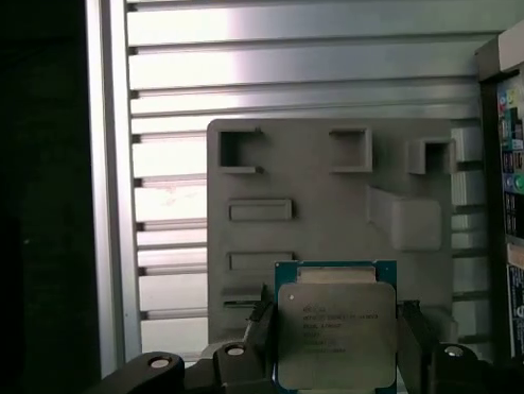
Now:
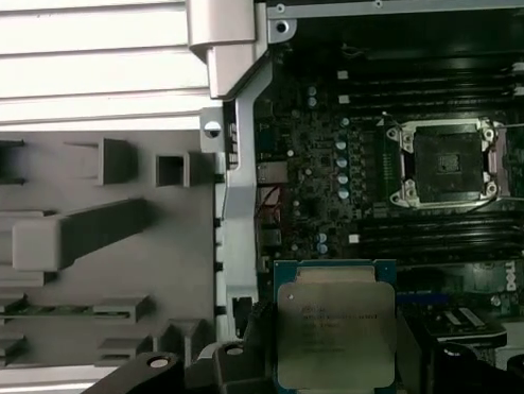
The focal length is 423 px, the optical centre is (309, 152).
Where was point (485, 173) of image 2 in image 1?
out of view
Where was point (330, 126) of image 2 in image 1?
out of view
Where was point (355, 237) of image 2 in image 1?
out of view
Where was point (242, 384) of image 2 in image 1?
on the gripper
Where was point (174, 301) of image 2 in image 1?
[413, 288]
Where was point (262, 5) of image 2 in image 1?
out of view
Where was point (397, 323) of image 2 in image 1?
on the gripper
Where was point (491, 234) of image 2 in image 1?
out of view
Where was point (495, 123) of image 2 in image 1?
out of view
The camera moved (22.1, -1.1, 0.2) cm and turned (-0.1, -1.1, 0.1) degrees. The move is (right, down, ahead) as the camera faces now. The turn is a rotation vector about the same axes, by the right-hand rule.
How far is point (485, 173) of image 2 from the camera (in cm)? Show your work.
Match in image 1: out of view, so can't triangulate
Depth ≈ 36.0 cm
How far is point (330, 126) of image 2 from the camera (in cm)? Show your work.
Match in image 1: out of view, so can't triangulate
Depth ≈ 36.2 cm
